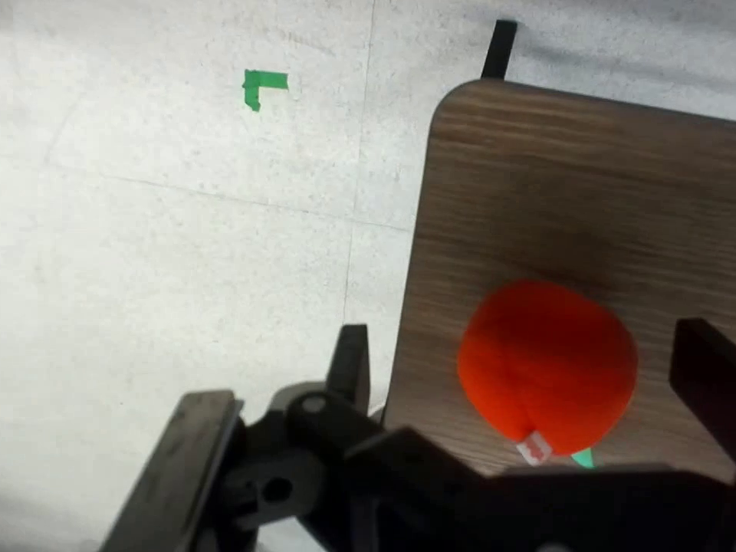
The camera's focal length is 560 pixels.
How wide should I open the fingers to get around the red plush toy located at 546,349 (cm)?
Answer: 5.0 cm
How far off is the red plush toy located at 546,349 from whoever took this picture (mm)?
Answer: 152 mm
